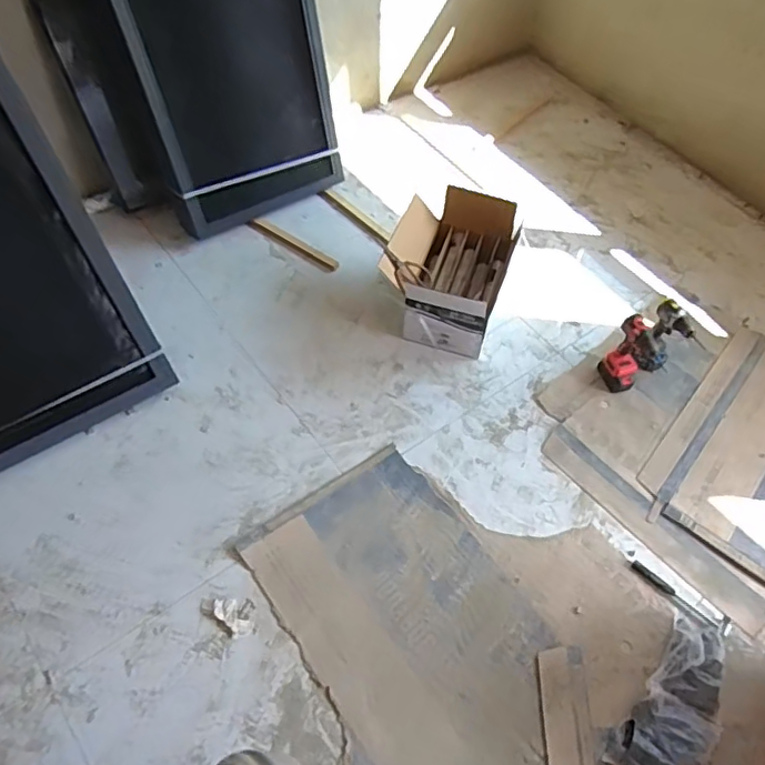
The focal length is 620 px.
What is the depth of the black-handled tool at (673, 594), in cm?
157.0
